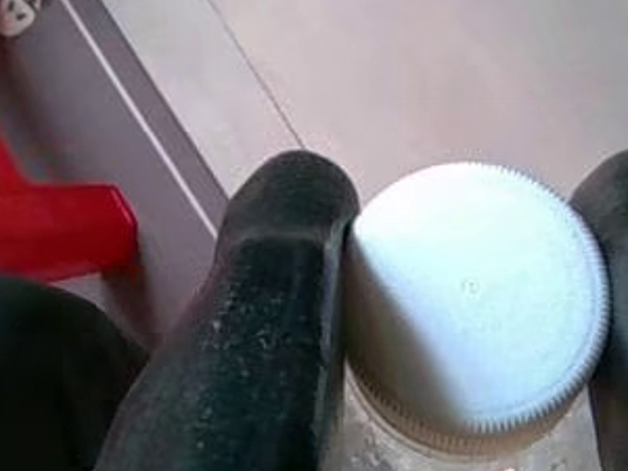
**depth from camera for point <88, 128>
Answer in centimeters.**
79.1 cm.

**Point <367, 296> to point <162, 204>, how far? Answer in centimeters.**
70.7 cm.

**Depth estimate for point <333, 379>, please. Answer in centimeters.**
6.9 cm.

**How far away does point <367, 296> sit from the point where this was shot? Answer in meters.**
0.084 m.

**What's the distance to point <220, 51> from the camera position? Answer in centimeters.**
73.1 cm.

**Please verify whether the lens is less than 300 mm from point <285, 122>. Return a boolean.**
False

